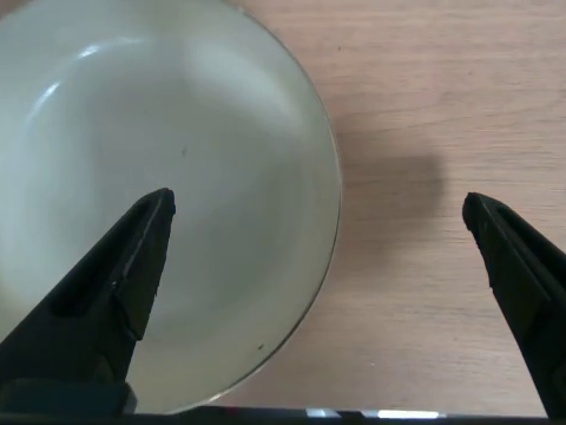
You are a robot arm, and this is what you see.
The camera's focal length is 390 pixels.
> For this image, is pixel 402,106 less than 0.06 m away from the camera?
nope
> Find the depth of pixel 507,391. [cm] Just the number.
12.6
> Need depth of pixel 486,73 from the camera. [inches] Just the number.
5.1
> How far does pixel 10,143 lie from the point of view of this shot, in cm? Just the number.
15.0
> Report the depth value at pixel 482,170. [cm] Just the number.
12.7
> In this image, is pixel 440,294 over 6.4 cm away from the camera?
yep
